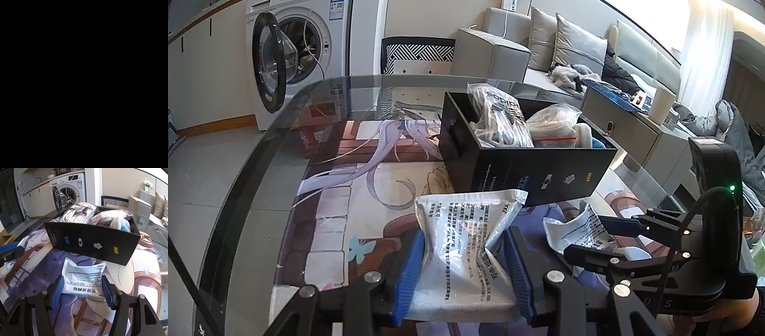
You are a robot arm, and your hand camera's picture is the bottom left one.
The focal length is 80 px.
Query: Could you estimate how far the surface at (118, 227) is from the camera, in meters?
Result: 0.114
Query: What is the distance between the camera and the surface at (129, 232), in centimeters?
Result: 10.3
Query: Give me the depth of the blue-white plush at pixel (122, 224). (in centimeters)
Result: 11.4
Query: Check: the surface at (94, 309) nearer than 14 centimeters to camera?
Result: Yes.
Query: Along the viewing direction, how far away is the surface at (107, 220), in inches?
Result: 5.0
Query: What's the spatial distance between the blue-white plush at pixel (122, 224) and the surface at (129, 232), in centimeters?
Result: 1.9
